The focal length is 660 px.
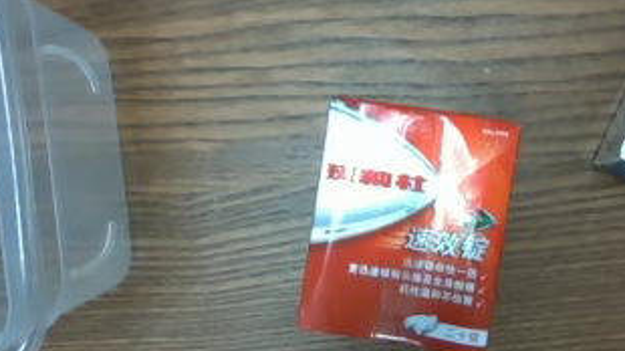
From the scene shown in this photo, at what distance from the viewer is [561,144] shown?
26.0 cm

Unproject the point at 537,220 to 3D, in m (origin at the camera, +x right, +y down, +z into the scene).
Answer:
(0.091, 0.019, 0.261)

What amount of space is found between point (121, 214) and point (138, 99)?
5.0cm

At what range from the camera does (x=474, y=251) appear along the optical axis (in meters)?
0.232

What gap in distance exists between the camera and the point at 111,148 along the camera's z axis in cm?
27.4

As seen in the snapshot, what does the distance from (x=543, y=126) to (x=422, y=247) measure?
2.95 inches

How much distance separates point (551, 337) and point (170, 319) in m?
0.160

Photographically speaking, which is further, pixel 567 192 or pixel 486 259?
pixel 567 192

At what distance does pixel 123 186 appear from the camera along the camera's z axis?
0.280 m

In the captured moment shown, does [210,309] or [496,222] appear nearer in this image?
[496,222]

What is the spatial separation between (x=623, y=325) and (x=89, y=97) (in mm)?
231

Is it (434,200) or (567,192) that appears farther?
(567,192)

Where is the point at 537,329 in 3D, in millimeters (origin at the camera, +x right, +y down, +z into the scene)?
(92, 63, 261)

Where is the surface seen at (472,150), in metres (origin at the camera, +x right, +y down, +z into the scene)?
(0.058, -0.009, 0.233)

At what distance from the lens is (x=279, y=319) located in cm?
27.6

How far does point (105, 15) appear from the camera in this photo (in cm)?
28.6

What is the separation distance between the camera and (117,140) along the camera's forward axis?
0.283 meters

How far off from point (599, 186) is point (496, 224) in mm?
58

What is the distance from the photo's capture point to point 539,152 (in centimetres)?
26.1

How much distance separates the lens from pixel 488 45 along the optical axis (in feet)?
0.867

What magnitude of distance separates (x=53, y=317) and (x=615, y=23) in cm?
23.3

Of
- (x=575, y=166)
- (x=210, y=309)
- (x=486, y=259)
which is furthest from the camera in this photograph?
(x=210, y=309)

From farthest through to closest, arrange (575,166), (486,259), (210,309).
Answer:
(210,309)
(575,166)
(486,259)
